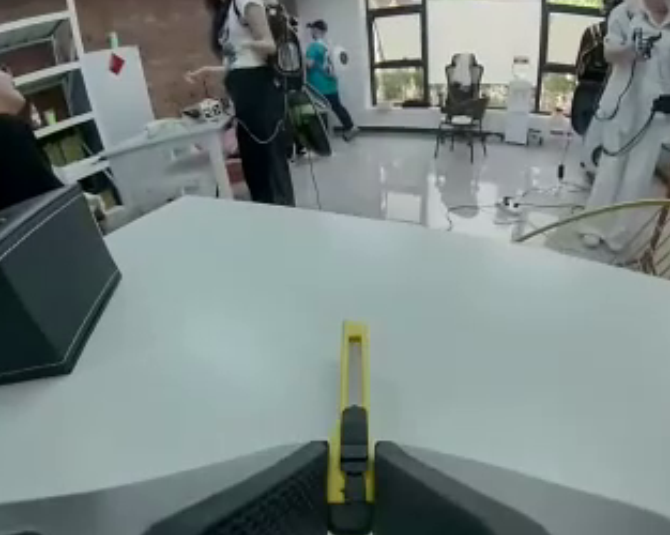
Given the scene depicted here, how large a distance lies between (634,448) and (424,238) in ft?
0.712

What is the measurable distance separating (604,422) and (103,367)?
0.289m

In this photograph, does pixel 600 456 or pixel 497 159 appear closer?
pixel 600 456

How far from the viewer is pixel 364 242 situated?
0.285 m

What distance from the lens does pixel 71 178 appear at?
2246 millimetres

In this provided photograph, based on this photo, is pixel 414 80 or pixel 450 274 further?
pixel 414 80

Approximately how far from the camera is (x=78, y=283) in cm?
21.1

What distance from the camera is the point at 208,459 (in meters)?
0.129

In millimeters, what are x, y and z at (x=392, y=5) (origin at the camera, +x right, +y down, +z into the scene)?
(788, -3897, 4084)

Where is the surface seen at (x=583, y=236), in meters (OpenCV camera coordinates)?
(1.515, -0.215, 1.679)

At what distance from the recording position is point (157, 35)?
304.9cm

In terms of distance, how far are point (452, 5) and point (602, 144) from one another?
12.374 ft

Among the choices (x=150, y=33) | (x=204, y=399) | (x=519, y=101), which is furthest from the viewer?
(x=519, y=101)

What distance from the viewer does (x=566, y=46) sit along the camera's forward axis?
10.777 ft

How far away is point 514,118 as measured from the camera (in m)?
3.719

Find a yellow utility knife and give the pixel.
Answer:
[349, 405]

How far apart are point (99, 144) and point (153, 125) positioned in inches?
65.41

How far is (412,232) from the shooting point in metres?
0.292
